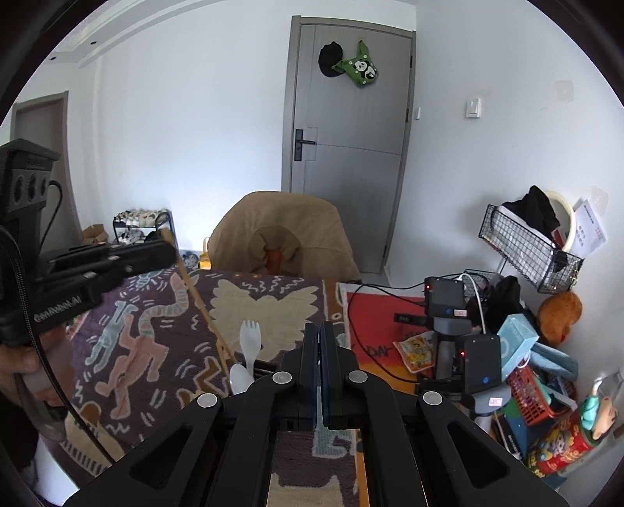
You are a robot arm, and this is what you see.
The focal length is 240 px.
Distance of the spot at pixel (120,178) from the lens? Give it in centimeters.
154.1
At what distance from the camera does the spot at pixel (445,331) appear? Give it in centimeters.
35.3
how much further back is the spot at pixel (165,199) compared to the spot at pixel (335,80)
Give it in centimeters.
47.9
